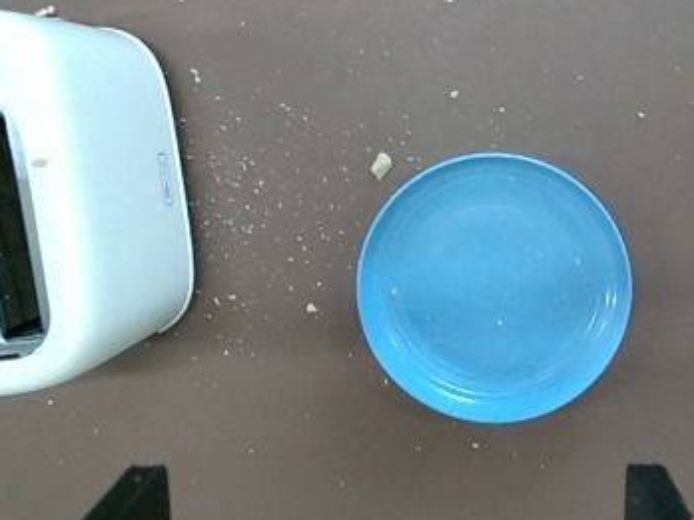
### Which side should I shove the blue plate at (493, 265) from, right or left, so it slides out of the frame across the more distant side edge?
Right

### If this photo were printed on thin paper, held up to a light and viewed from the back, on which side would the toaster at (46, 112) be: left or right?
Right

